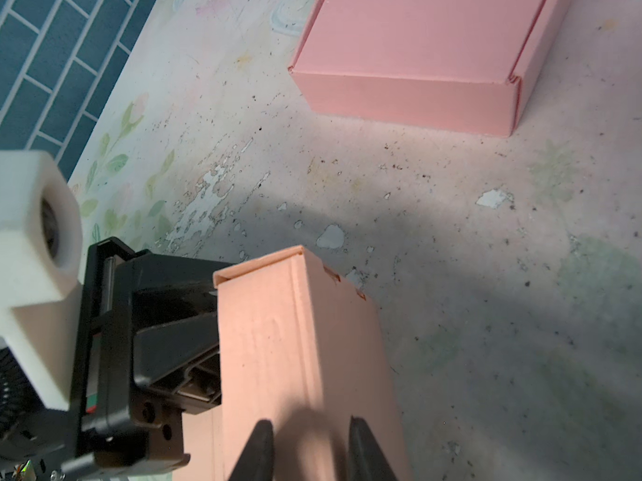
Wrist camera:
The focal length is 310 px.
Input: does the spot at pixel (211, 38) exceed 20 cm in distance from the camera
Output: Yes.
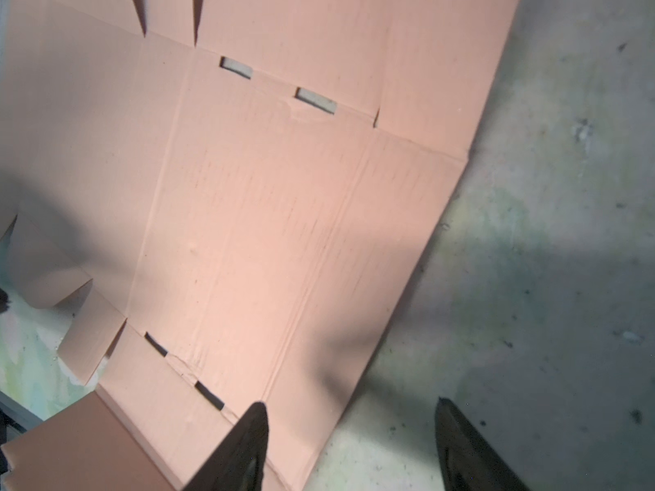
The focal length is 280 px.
Input: does the spot at pixel (164, 415) exceed 30 cm in distance from the camera
Output: No.
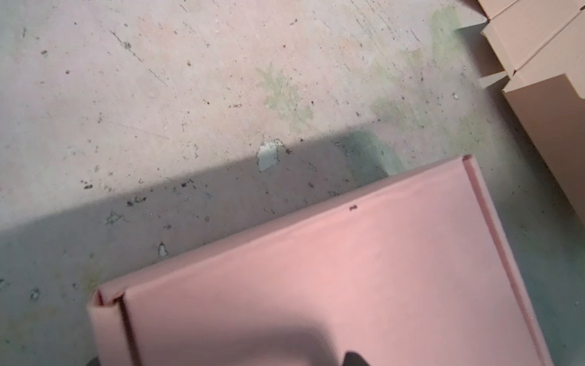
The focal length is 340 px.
Input: does the spot at pixel (285, 187) exceed 40 cm in distance from the camera
Output: No.
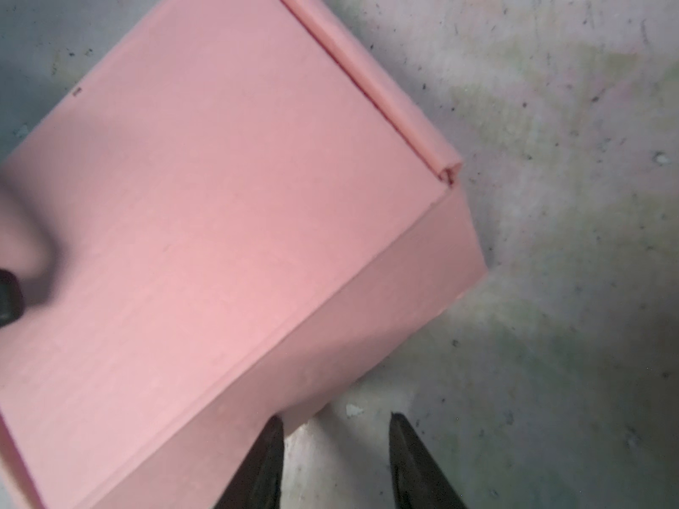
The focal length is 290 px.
Input: does the spot at pixel (623, 199) exceed 6 cm in distance from the camera
Output: Yes.
